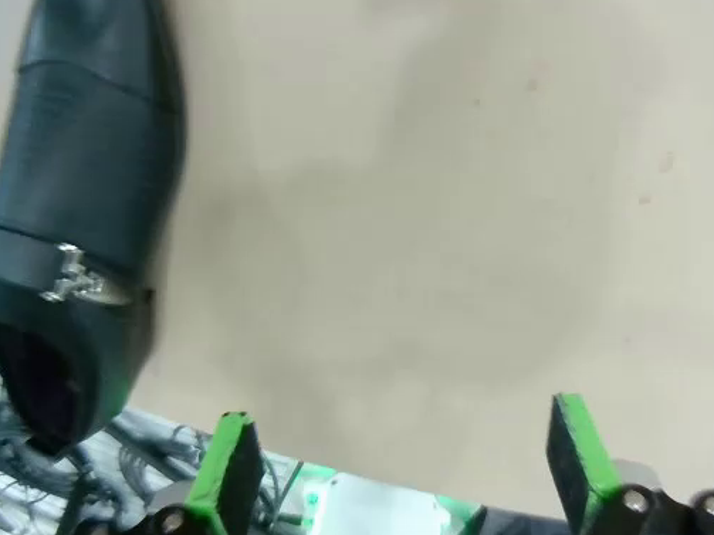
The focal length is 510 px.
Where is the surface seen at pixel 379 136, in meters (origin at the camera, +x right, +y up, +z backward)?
(0.010, 0.060, -0.232)

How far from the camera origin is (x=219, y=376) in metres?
0.325

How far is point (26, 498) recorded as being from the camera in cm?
72.6

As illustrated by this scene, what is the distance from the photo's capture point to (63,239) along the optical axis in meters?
0.202

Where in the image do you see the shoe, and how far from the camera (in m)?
[84,159], 0.201 m

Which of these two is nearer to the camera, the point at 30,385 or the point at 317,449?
the point at 30,385

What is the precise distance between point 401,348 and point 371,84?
14.8 centimetres

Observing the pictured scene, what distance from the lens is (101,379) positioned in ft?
0.780

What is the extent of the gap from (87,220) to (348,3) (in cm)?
14.8

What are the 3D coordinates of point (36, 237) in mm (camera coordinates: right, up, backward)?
(-140, 15, -194)

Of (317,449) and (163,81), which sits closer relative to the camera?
(163,81)

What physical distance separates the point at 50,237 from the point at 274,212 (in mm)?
112

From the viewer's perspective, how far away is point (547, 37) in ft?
0.646

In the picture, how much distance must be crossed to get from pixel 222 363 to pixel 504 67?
0.238 m

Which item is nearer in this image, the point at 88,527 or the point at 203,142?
the point at 88,527

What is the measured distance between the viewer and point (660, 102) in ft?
0.656

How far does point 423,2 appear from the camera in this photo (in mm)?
198

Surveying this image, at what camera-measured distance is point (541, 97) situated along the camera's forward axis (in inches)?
8.28
